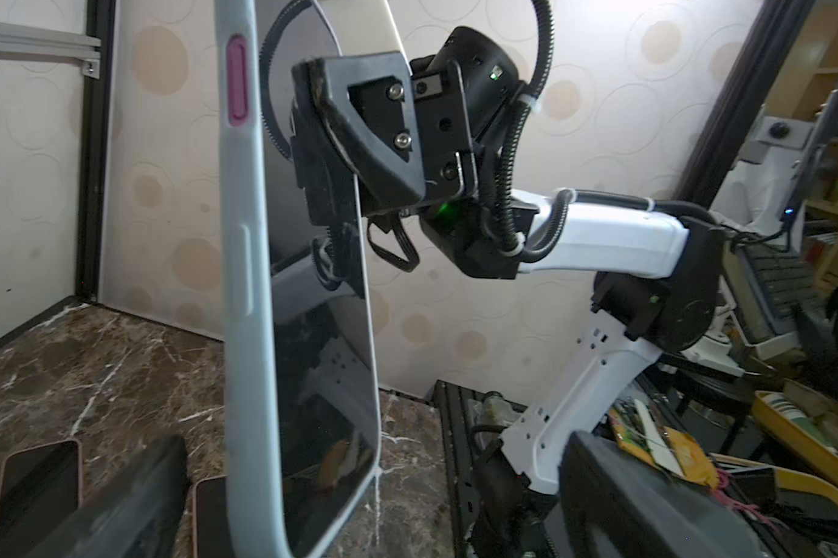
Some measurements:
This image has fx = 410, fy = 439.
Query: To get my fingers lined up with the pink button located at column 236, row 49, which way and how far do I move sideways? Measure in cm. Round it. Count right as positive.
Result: -3
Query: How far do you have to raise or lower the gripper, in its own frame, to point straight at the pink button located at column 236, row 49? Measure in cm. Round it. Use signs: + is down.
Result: -8
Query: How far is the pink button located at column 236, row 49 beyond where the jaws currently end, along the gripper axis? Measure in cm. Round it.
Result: 4
